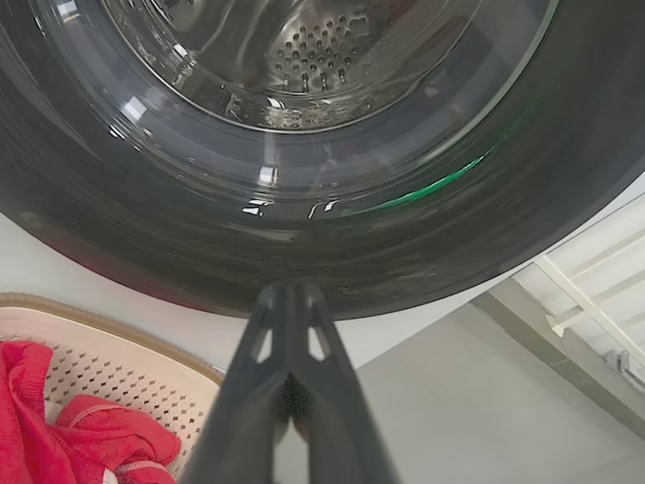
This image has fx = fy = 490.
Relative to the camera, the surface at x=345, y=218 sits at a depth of 355 mm.
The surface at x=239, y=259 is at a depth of 366 mm.
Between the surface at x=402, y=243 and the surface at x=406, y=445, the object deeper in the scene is the surface at x=406, y=445.
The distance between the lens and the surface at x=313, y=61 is 336 mm.
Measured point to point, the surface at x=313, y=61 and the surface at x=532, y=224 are 185 mm apart.
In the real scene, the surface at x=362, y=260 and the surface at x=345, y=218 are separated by 34 mm, point to point.
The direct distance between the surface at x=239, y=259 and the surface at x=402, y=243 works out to 121 mm.
